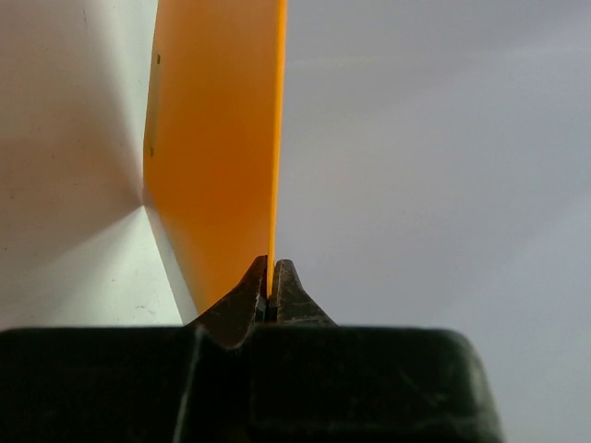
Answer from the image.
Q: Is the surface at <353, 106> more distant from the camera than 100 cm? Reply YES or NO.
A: NO
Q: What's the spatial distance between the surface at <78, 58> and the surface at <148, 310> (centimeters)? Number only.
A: 27.3
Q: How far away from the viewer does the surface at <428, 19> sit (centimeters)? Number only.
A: 54.5
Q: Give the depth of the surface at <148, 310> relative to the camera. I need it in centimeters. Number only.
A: 42.8
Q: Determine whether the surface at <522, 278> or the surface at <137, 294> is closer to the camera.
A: surface at <137, 294>
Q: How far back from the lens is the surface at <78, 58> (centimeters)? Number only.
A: 31.4
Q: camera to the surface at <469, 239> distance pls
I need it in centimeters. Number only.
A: 59.4
